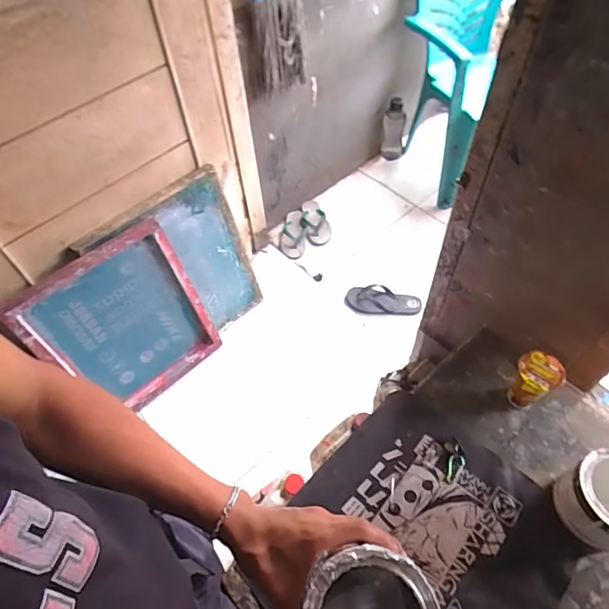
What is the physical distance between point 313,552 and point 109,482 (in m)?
0.193

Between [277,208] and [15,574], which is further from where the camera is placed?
[277,208]

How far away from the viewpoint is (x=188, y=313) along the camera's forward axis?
5.041 feet

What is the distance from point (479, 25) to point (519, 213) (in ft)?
4.473

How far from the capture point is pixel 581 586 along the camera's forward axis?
0.673 meters

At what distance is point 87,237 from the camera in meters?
1.204

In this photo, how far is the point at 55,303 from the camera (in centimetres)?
122.7

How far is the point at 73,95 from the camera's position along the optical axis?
1.011 meters

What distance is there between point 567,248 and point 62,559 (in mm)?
778

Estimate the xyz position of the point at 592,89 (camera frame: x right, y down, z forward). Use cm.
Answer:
(34.9, -26.1, 55.6)

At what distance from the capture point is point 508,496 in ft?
2.424

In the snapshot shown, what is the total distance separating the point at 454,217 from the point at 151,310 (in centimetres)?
96.4

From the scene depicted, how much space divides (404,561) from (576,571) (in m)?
0.462

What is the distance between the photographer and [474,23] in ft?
5.620

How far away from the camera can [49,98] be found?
3.202ft

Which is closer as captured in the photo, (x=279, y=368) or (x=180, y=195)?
(x=180, y=195)

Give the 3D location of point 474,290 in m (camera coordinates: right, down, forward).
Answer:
(0.357, -0.031, 0.970)

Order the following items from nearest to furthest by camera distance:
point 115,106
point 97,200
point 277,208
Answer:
point 115,106 → point 97,200 → point 277,208

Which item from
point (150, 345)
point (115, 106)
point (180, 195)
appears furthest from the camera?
point (150, 345)

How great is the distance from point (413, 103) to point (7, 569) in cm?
205.0

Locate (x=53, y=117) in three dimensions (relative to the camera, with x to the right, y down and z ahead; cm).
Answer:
(-56.1, -41.9, 100.0)

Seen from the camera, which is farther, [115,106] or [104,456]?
[115,106]

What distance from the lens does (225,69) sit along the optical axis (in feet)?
4.060
